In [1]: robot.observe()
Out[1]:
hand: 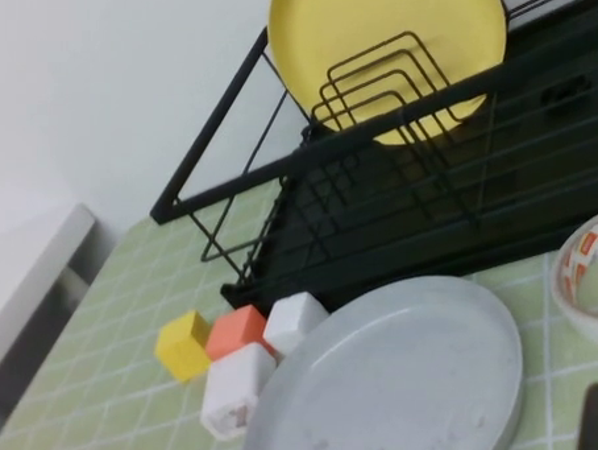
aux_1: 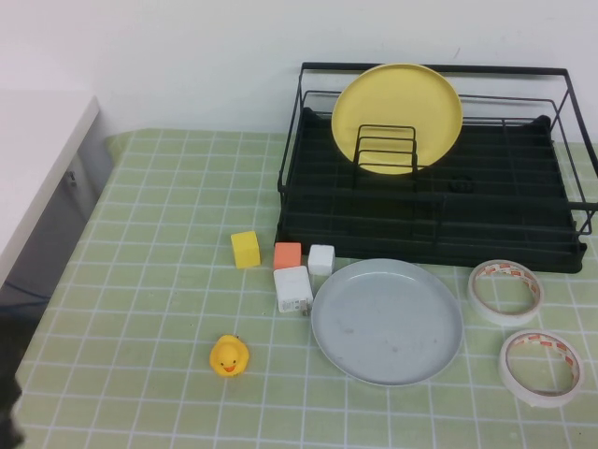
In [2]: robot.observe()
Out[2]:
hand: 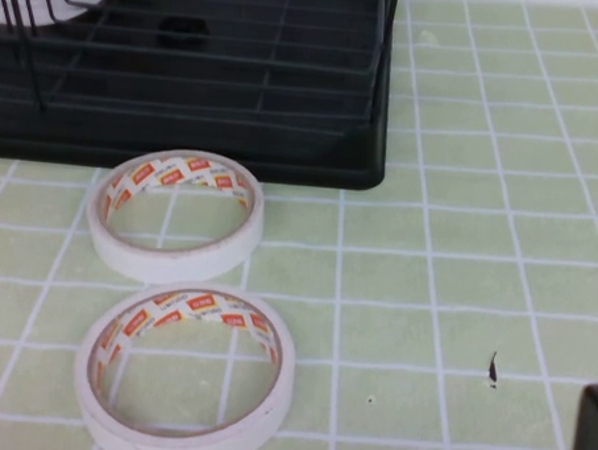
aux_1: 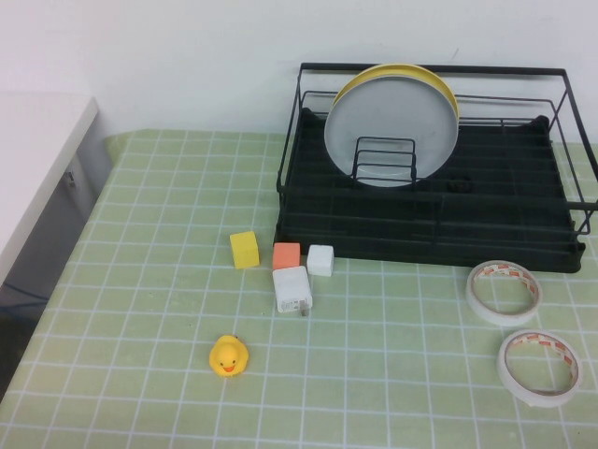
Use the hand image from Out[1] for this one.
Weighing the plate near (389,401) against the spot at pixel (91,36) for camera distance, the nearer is the plate near (389,401).
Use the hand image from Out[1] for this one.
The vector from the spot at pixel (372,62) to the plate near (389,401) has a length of 283 millimetres.
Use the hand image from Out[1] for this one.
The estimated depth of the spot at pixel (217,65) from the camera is 844 millimetres.
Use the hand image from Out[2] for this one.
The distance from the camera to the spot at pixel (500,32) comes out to 598 millimetres.
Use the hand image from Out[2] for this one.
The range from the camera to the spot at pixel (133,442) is 323 millimetres.
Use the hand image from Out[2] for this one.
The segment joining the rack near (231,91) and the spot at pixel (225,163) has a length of 58 millimetres.
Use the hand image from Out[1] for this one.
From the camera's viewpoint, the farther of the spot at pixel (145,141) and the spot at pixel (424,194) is the spot at pixel (145,141).
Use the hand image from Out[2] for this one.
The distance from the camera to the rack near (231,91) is 491 millimetres.
